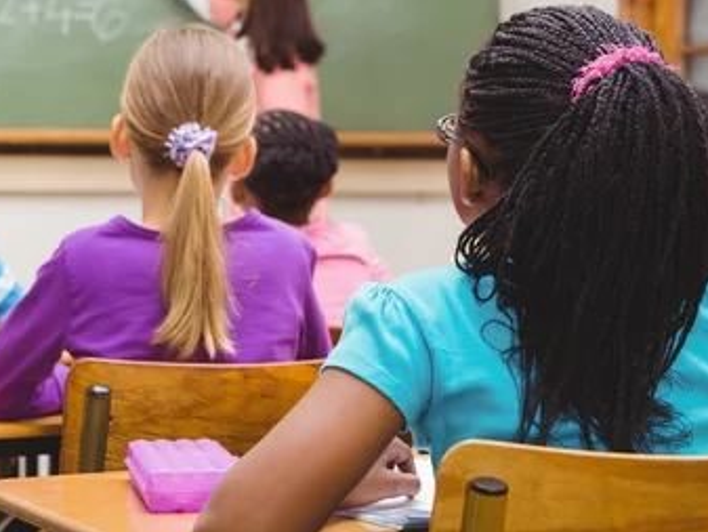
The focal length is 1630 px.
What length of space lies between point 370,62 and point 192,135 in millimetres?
2834

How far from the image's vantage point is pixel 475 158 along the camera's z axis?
1.39 m

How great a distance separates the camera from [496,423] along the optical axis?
4.27ft

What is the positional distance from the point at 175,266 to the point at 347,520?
0.81 metres

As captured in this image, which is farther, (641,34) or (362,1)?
(362,1)

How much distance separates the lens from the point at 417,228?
5.05m

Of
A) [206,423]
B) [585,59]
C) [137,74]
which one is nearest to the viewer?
[585,59]

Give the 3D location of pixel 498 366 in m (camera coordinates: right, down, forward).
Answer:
(0.11, 0.08, 1.29)

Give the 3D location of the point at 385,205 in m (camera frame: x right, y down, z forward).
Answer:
(0.10, -0.19, 4.99)

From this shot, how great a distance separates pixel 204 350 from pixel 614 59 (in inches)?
36.5

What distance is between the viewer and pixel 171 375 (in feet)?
5.81

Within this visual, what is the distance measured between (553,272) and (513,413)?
12cm

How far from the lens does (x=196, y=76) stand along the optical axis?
7.22 feet

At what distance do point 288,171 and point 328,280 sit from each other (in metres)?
0.24

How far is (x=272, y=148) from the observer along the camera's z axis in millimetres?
3207

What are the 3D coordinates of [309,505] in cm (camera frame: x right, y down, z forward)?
(-3, 18, 120)

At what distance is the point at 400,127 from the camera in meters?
5.01

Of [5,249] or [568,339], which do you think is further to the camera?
[5,249]

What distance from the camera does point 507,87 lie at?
53.7 inches

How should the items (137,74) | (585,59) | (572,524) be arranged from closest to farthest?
1. (572,524)
2. (585,59)
3. (137,74)

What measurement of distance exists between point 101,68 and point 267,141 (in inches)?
58.3

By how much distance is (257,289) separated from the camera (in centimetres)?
216

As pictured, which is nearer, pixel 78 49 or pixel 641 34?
pixel 641 34
